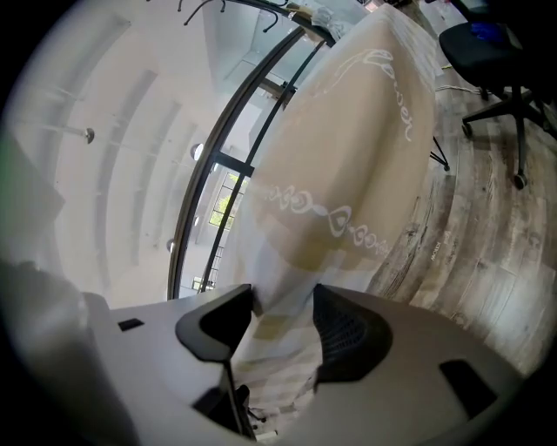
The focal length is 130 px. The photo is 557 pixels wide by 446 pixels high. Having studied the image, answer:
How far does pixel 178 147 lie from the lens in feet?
11.394

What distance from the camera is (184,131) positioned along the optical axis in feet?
10.845

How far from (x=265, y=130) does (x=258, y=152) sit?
13.5 cm

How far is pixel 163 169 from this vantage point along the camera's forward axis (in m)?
3.256

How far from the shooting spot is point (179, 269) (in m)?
0.654

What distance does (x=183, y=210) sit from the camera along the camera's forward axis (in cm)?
58.2

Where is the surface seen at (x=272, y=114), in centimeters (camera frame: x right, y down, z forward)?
(-4.4, -60.9, 61.1)

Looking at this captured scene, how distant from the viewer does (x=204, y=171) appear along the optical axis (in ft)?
1.871

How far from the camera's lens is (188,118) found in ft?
10.294

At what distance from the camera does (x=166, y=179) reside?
3.596m

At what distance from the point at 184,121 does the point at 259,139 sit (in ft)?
15.669

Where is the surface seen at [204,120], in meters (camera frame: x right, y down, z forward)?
(-2.515, -3.413, 3.344)

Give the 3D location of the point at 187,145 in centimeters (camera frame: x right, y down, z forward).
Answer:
(-343.5, -286.0, 383.3)

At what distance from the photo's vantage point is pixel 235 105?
0.516 metres
